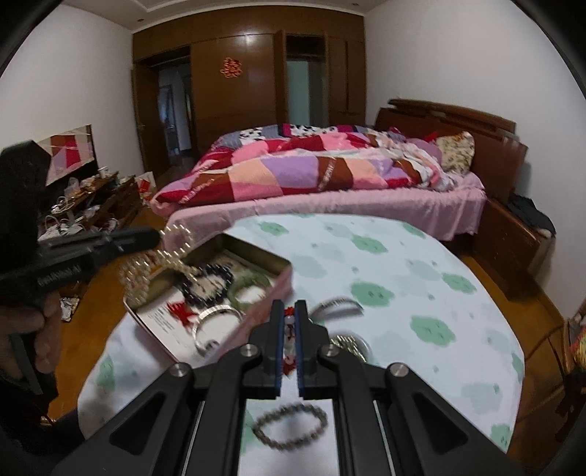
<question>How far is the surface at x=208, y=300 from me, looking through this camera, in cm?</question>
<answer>28.3 centimetres</answer>
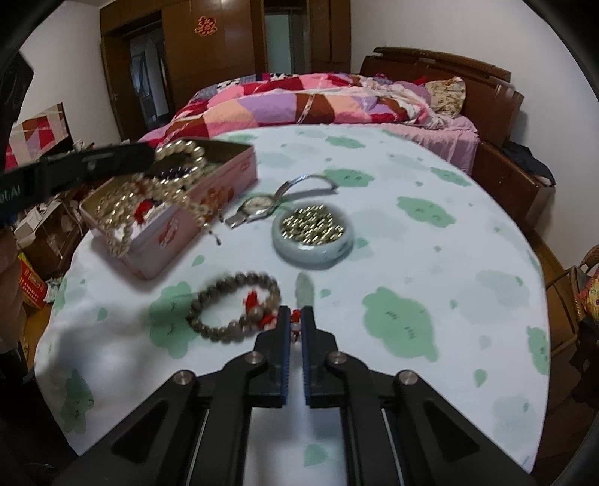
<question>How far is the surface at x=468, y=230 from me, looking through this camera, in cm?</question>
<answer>19.1 centimetres</answer>
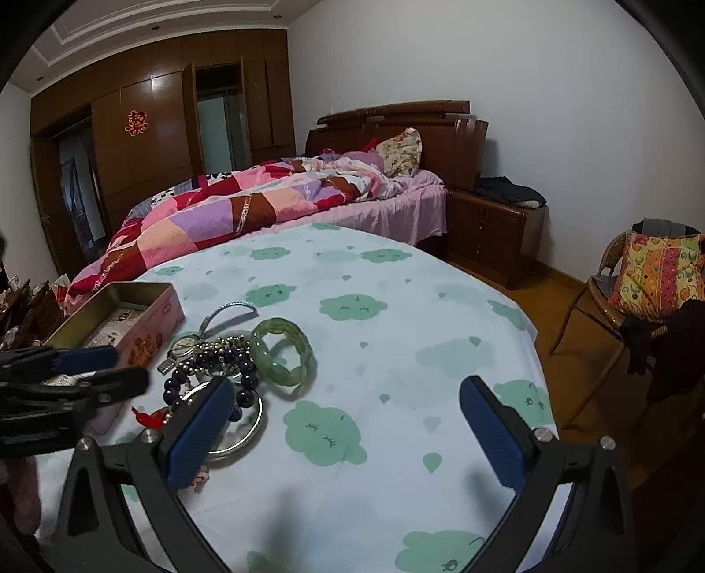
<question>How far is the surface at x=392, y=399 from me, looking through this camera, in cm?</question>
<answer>18.0 centimetres</answer>
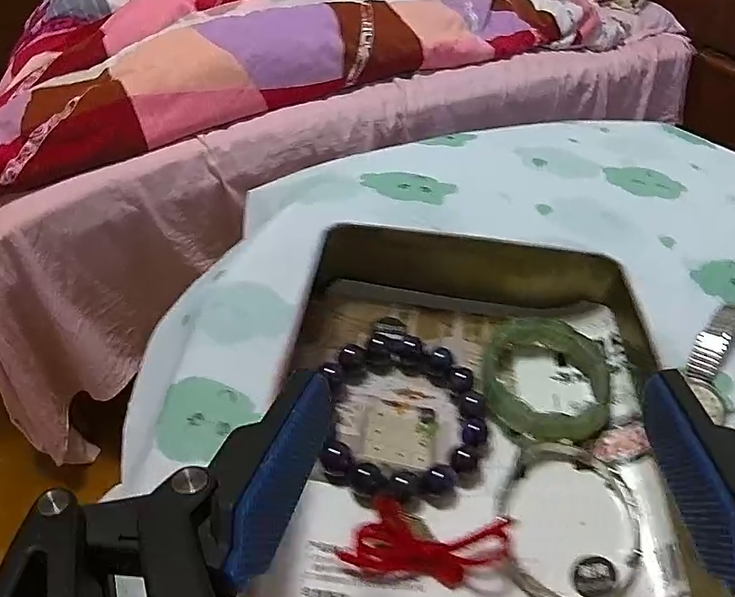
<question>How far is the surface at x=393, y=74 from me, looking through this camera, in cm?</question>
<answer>88.2 centimetres</answer>
